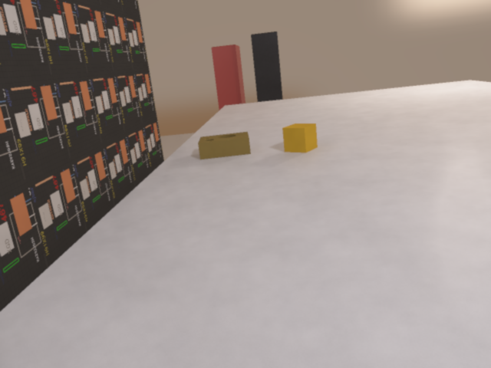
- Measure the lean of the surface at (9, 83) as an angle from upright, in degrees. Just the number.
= 0
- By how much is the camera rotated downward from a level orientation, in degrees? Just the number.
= 16
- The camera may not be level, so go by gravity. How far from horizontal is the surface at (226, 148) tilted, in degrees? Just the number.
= 90
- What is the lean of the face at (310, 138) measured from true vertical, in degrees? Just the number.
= 0
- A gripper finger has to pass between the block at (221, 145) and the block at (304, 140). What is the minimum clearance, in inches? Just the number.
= 2.3
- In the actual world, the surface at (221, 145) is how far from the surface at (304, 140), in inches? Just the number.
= 5.5
